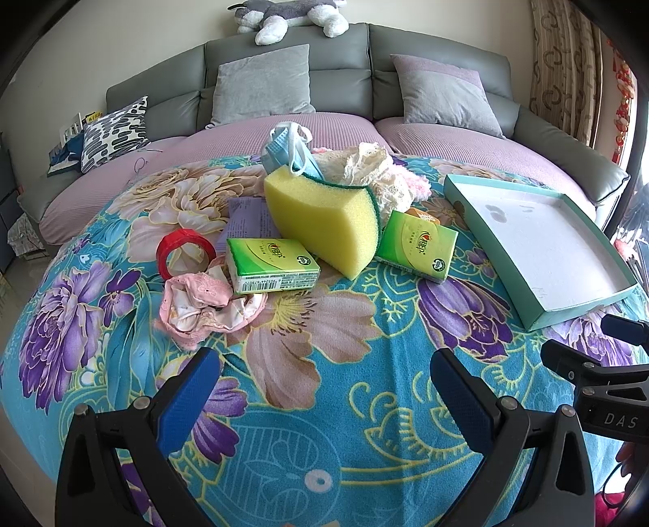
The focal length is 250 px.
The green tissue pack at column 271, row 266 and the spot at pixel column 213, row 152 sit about forty-nine centimetres from each other.
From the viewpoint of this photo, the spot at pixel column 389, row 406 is thirteen centimetres away.
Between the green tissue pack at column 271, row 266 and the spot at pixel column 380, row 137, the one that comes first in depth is the green tissue pack at column 271, row 266.
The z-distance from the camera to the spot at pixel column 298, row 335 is seventeen centimetres.
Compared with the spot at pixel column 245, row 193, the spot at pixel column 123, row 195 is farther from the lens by five centimetres.
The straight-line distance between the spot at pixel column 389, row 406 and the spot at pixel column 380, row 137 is sixty-five centimetres.
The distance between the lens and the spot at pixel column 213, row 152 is forty-nine centimetres.
